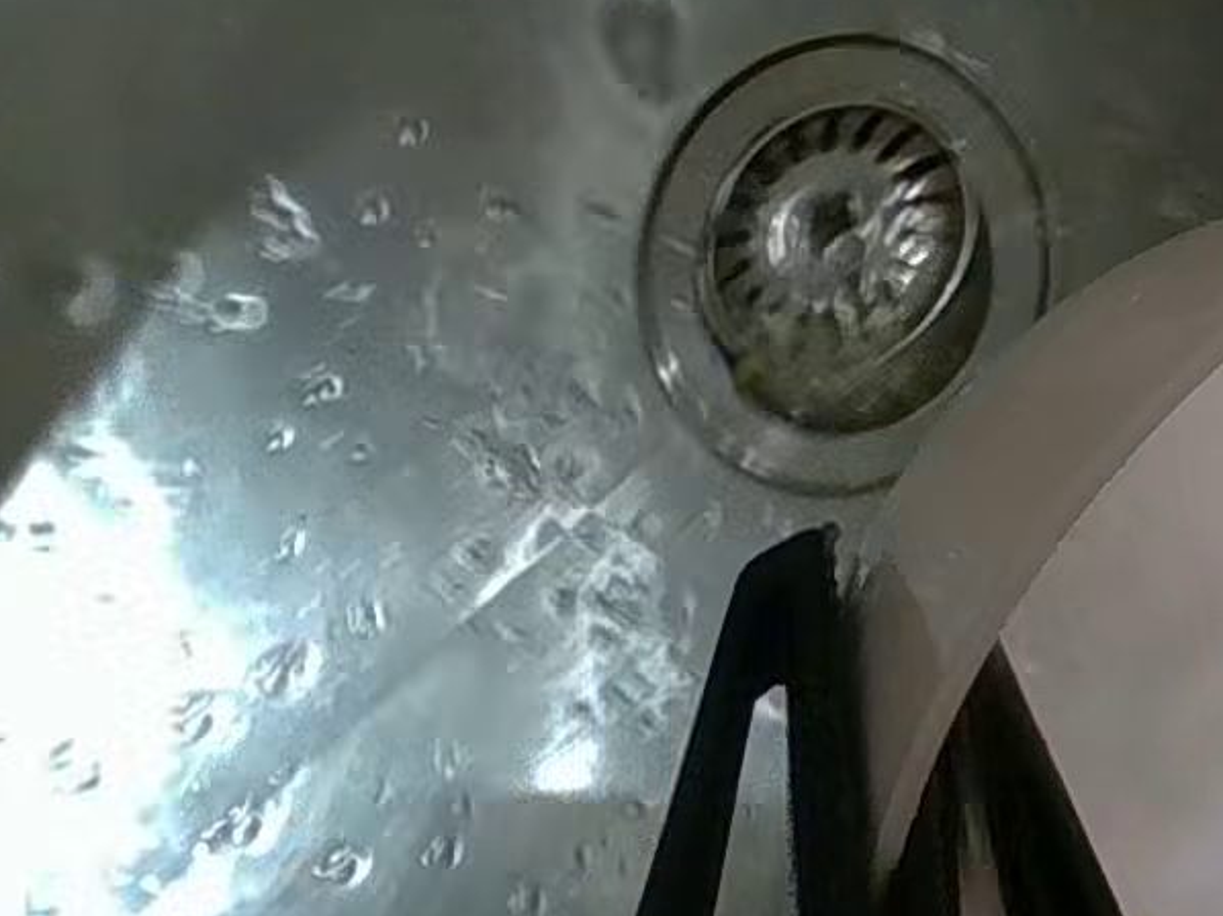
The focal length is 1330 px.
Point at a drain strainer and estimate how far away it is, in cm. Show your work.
Position in the image: (843, 248)
Opposite edges: (688, 415), (975, 93)
Span in the image = sqrt((975 - 688)^2 + (415 - 93)^2) = 431 px
Physical span: about 11.6 cm
Distance = focal length * physical span / span in the image = 1330 * 11.6 / 431 = 35.8 cm
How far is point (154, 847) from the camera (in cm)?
33.7
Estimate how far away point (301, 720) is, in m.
0.341
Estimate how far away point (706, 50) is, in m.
0.329
